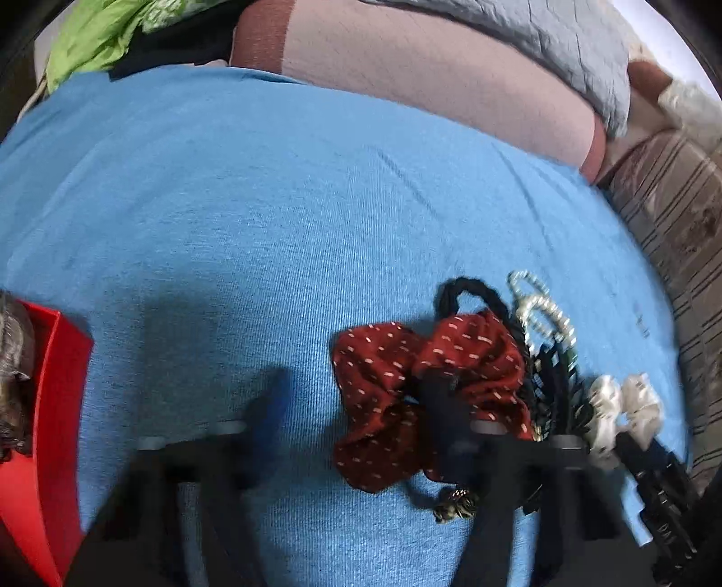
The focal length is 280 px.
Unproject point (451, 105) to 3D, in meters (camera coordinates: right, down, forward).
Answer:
(0.150, -0.321, 0.353)

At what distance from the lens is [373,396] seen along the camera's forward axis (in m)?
0.107

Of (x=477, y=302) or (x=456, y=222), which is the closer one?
(x=477, y=302)

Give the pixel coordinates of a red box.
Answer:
(49, 406)

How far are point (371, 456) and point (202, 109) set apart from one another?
338 millimetres

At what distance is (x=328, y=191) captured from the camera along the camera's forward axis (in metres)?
0.185

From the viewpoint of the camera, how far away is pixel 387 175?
21.4 cm

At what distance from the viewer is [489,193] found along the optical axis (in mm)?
249

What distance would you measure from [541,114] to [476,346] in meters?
0.517

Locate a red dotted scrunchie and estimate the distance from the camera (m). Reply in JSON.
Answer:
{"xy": [406, 375], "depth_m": 0.110}

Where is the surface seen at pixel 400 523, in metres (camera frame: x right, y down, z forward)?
(0.019, 0.103, 0.097)

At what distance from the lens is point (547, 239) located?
24.1 centimetres

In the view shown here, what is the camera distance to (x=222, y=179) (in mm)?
168

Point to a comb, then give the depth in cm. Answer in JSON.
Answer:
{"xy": [555, 384], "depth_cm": 12.3}

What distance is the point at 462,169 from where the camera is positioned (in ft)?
0.842

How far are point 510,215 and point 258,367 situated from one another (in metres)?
0.260

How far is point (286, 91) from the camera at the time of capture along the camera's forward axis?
10.51 inches

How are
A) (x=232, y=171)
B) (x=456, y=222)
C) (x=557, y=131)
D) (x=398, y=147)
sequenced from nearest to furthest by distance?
(x=232, y=171), (x=456, y=222), (x=398, y=147), (x=557, y=131)

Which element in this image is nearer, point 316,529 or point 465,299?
point 316,529

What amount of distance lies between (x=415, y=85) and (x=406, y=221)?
31.5 centimetres
